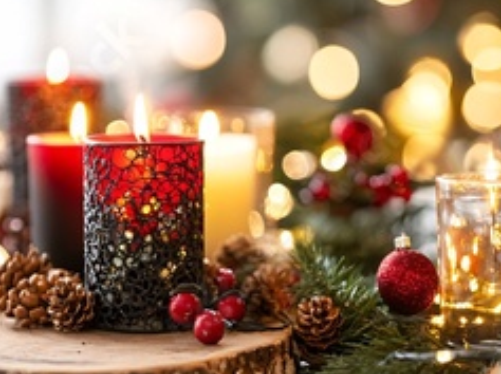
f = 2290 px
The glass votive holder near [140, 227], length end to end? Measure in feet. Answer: It's about 0.4 feet long.
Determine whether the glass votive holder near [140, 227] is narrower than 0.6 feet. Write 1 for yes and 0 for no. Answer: 1
